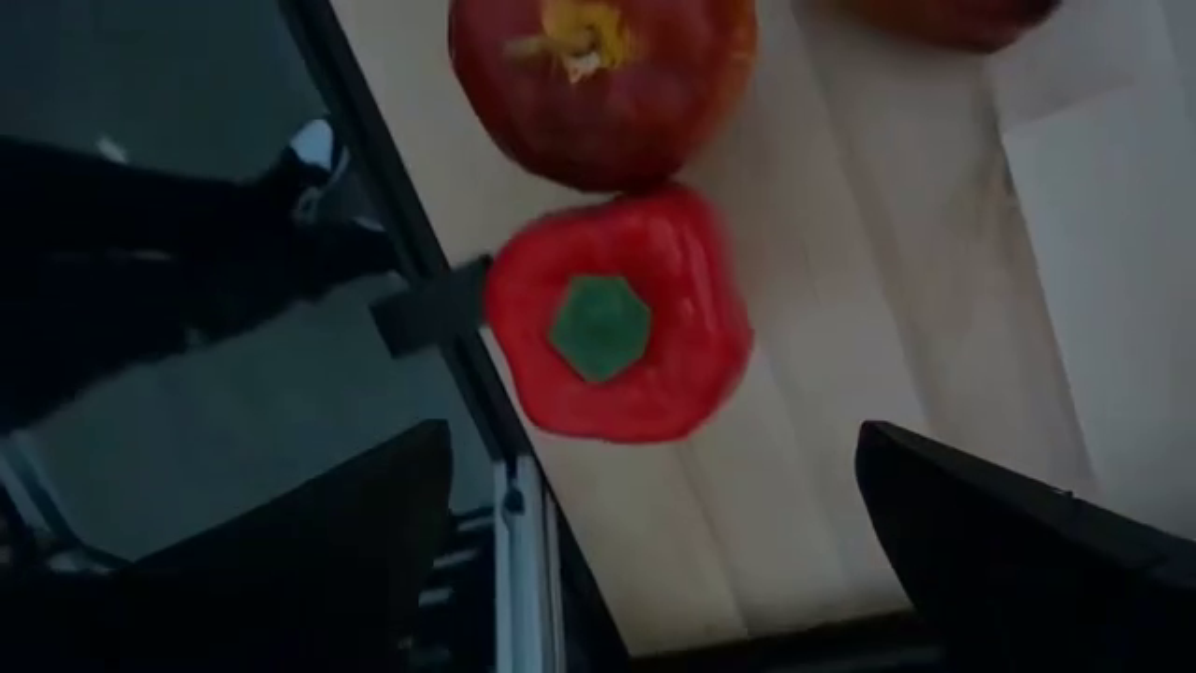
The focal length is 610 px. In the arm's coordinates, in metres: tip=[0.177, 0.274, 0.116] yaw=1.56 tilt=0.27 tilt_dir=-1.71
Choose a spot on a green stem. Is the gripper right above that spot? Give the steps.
Green stem: at (617, 337)
Spot straight below the gripper: (692, 363)
Error right in the image ≈ -0.019 m
Error up in the image ≈ 0.005 m
Image right, in the arm's axes = (cos(yaw), sin(yaw)) = (cos(1.56), sin(1.56)) = (0.011, 1.000)
Image up, in the arm's axes = (-sin(yaw), cos(yaw)) = (-1.000, 0.011)
Move = error right · image right + error up · image up = -0.019 · (0.011, 1.000) + 0.005 · (-1.000, 0.011) = (-0.005, -0.019) m
Goal = tip + move = (0.177, 0.274) + (-0.005, -0.019) = (0.172, 0.255) m
Distance to move = √((-0.005)² + (-0.019)²) = 0.01965 m
Lined up (within 0.02 m)? 0.01965 < 0.02, so yes
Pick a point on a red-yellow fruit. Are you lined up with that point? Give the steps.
Red-yellow fruit: at (602, 77)
Spot straight below the gripper: (692, 363)
Error right in the image ≈ -0.023 m
Error up in the image ≈ 0.065 m
Image right, in the arm's axes = (cos(yaw), sin(yaw)) = (cos(1.56), sin(1.56)) = (0.011, 1.000)
Image up, in the arm's axes = (-sin(yaw), cos(yaw)) = (-1.000, 0.011)
Move = error right · image right + error up · image up = -0.023 · (0.011, 1.000) + 0.065 · (-1.000, 0.011) = (-0.065, -0.022) m
Goal = tip + move = (0.177, 0.274) + (-0.065, -0.022) = (0.112, 0.252) m
Distance to move = √((-0.065)² + (-0.022)²) = 0.069 m
Lined up (within 0.02 m)? 0.069 ≥ 0.02, so no
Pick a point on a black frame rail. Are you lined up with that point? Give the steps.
Black frame rail: at (440, 309)
Spot straight below the gripper: (692, 363)
Error right in the image ≈ -0.108 m
Error up in the image ≈ -0.013 m, ignoring height (the point only appears above the landing spot because of the viewpoint)
Image right, in the arm's axes = (cos(yaw), sin(yaw)) = (cos(1.56), sin(1.56)) = (0.011, 1.000)
Image up, in the arm's axes = (-sin(yaw), cos(yaw)) = (-1.000, 0.011)
Move = error right · image right + error up · image up = -0.108 · (0.011, 1.000) + (-0.013) · (-1.000, 0.011) = (0.012, -0.108) m
Goal = tip + move = (0.177, 0.274) + (0.012, -0.108) = (0.189, 0.166) m
Distance to move = √(0.012² + (-0.108)²) = 0.109 m
Lined up (within 0.02 m)? 0.109 ≥ 0.02, so no
